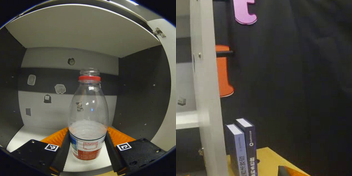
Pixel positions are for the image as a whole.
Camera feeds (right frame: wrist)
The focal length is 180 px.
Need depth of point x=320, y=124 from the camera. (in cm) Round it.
Depth: 109 cm.
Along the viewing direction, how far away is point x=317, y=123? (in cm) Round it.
That's 110 cm.
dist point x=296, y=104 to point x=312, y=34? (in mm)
Just about 528 mm.
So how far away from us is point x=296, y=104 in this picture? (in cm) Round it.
I'd estimate 114 cm.
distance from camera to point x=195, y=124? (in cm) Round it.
45 cm, roughly.
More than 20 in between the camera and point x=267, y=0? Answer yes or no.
Yes
